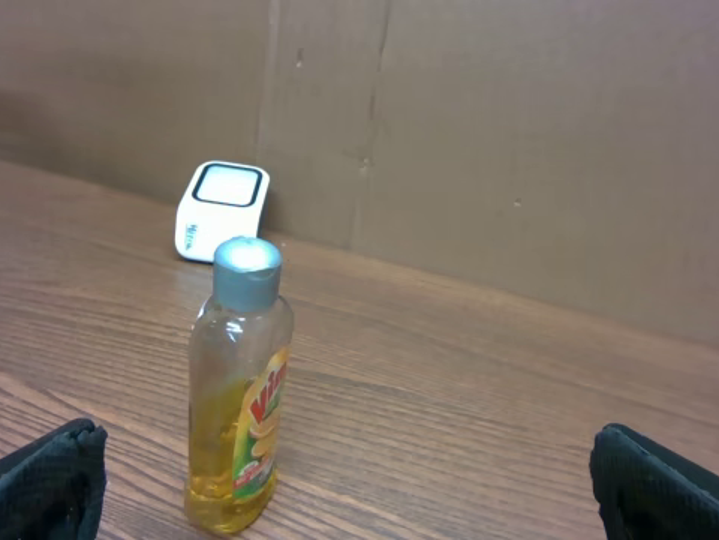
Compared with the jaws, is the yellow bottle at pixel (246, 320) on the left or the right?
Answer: Left
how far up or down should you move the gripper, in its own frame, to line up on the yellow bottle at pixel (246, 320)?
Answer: Down by 0.043 m
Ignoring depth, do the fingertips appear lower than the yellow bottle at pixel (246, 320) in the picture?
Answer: Yes
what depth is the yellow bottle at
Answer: 0.223 m
